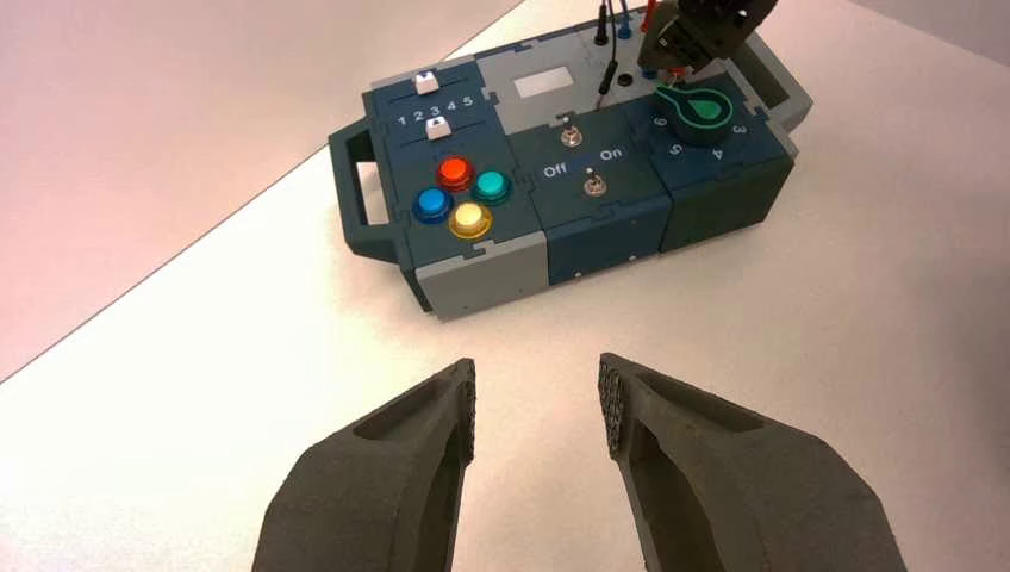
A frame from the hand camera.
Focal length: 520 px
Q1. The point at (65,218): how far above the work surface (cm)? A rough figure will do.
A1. 10

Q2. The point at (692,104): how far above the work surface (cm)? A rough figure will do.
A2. 11

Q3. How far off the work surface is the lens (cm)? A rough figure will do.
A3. 41

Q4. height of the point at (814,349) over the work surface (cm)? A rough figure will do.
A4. 0

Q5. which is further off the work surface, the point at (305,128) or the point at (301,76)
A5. point at (301,76)

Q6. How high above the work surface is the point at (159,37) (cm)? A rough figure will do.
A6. 17

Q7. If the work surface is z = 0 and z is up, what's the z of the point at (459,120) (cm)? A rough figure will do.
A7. 9

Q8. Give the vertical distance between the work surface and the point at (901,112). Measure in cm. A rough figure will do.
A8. 0

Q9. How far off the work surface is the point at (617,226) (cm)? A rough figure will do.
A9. 7

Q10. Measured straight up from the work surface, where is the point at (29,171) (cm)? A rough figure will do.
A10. 14

